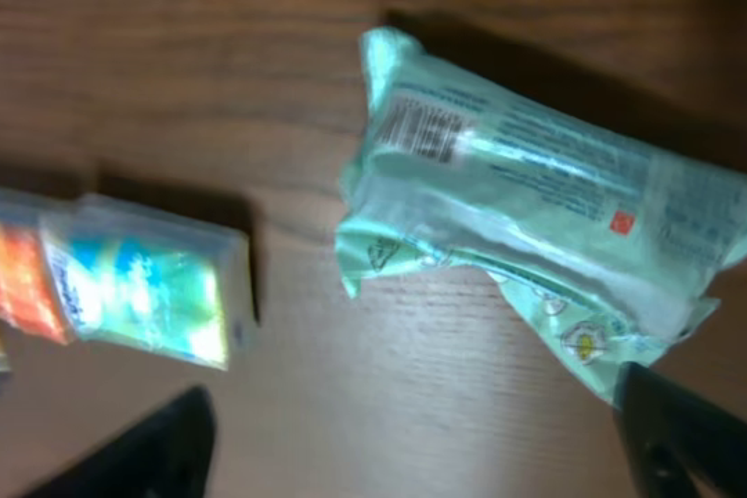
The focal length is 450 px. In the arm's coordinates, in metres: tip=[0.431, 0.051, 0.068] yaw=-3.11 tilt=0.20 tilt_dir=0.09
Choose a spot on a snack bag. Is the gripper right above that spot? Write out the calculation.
Snack bag: at (7, 288)
Going straight down, the gripper lands at: (446, 252)
Gap right in the image ≈ -0.178 m
Gap up in the image ≈ -0.022 m
Image right, in the arm's axes = (cos(yaw), sin(yaw)) = (cos(-3.11), sin(-3.11)) = (-1.000, -0.032)
Image up, in the arm's axes = (-sin(yaw), cos(yaw)) = (0.032, -1.000)
Move = gap right · image right + gap up · image up = -0.178 · (-1.000, -0.032) + (-0.022) · (0.032, -1.000) = (0.177, 0.028) m
Target = tip + move = (0.431, 0.051) + (0.177, 0.028) = (0.608, 0.079) m
Distance to move = √(0.177² + 0.028²) = 0.179 m
Lined up (within 0.02 m)? 0.179 ≥ 0.02, so no
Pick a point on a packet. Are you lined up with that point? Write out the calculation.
Packet: at (148, 264)
Going straight down, the gripper lands at: (446, 252)
Gap right in the image ≈ -0.106 m
Gap up in the image ≈ -0.004 m
Image right, in the arm's axes = (cos(yaw), sin(yaw)) = (cos(-3.11), sin(-3.11)) = (-1.000, -0.032)
Image up, in the arm's axes = (-sin(yaw), cos(yaw)) = (0.032, -1.000)
Move = gap right · image right + gap up · image up = -0.106 · (-1.000, -0.032) + (-0.004) · (0.032, -1.000) = (0.106, 0.007) m
Target = tip + move = (0.431, 0.051) + (0.106, 0.007) = (0.537, 0.058) m
Distance to move = √(0.106² + 0.007²) = 0.106 m
Lined up (within 0.02 m)? 0.106 ≥ 0.02, so no
